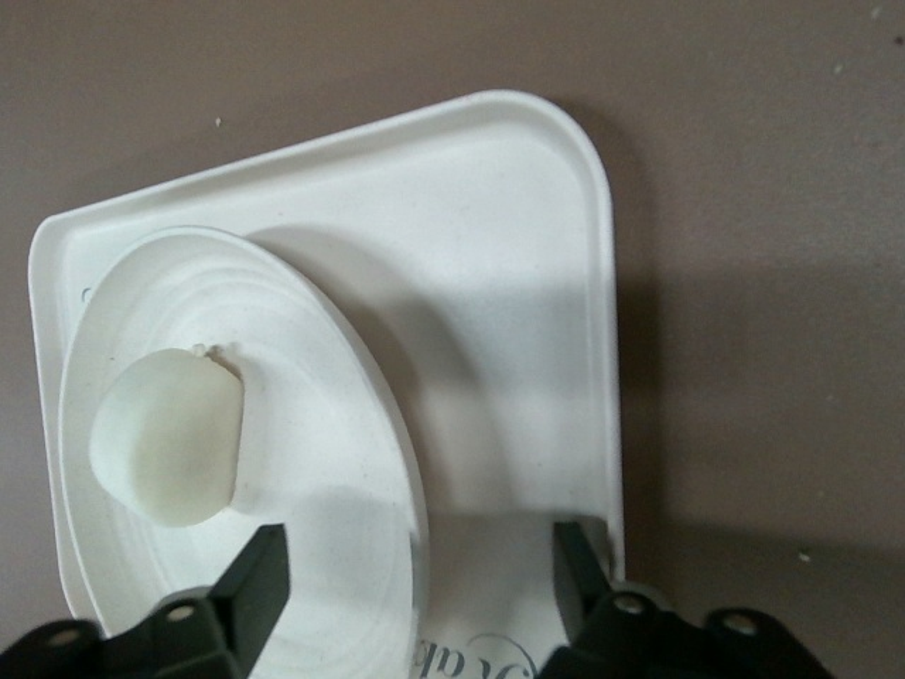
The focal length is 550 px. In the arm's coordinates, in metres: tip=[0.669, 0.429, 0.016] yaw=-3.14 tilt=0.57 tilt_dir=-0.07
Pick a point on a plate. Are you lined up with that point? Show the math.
Plate: at (328, 470)
Where the gripper would land: (419, 540)
Error right in the picture: about -0.044 m
Error up in the picture: about 0.012 m
Picture right, in the arm's axes = (cos(yaw), sin(yaw)) = (cos(-3.14), sin(-3.14)) = (-1.000, -0.002)
Picture up, in the arm's axes = (-sin(yaw), cos(yaw)) = (0.002, -1.000)
Move = error right * picture right + error up * picture up = -0.044 * (-1.000, -0.002) + 0.012 * (0.002, -1.000) = (0.044, -0.012) m
Goal = tip + move = (0.669, 0.429) + (0.044, -0.012) = (0.713, 0.417) m
Length of the move = sqrt(0.044^2 + (-0.012)^2) = 0.046 m
Lined up (within 0.02 m)? 0.046 >= 0.02, so no
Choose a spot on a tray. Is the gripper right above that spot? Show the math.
Tray: at (450, 222)
Where the gripper would land: (419, 540)
Error right in the picture: about 0.008 m
Error up in the picture: about 0.094 m
Picture right, in the arm's axes = (cos(yaw), sin(yaw)) = (cos(-3.14), sin(-3.14)) = (-1.000, -0.002)
Picture up, in the arm's axes = (-sin(yaw), cos(yaw)) = (0.002, -1.000)
Move = error right * picture right + error up * picture up = 0.008 * (-1.000, -0.002) + 0.094 * (0.002, -1.000) = (-0.008, -0.094) m
Goal = tip + move = (0.669, 0.429) + (-0.008, -0.094) = (0.661, 0.335) m
Length of the move = sqrt((-0.008)^2 + (-0.094)^2) = 0.094 m
Lined up (within 0.02 m)? 0.094 >= 0.02, so no
